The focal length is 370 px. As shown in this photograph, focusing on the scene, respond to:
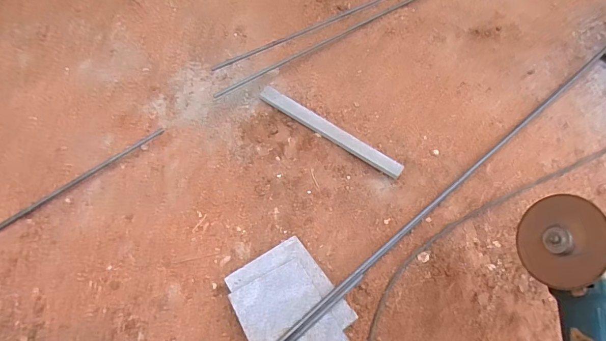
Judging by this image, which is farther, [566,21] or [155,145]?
[566,21]

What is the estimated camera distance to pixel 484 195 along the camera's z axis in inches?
26.07

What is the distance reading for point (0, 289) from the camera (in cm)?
50.4

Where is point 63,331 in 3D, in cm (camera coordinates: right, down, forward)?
(-31.8, 21.5, 49.1)

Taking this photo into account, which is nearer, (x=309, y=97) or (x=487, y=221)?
(x=487, y=221)

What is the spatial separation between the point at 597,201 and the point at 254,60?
0.717m

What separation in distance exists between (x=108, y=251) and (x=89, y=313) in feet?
0.285

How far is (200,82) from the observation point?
2.440ft

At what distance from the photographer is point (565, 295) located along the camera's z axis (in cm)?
38.0

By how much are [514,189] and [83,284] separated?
2.381 ft

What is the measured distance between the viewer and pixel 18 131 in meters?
0.636

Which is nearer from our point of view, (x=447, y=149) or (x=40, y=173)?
(x=40, y=173)

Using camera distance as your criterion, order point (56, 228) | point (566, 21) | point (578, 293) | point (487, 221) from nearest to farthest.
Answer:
point (578, 293)
point (56, 228)
point (487, 221)
point (566, 21)

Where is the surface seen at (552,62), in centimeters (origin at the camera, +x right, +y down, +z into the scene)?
(56.7, -24.5, 83.6)

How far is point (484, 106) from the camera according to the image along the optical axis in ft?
2.464

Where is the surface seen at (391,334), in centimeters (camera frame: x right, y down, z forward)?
(12.6, 23.3, 52.4)

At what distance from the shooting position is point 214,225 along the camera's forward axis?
596mm

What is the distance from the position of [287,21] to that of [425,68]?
0.322 m

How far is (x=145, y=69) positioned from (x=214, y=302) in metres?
0.488

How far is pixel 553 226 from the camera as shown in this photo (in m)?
0.388

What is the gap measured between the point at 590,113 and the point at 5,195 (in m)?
1.099

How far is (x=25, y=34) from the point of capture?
2.522ft

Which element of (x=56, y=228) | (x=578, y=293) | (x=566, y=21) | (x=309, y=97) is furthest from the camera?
(x=566, y=21)
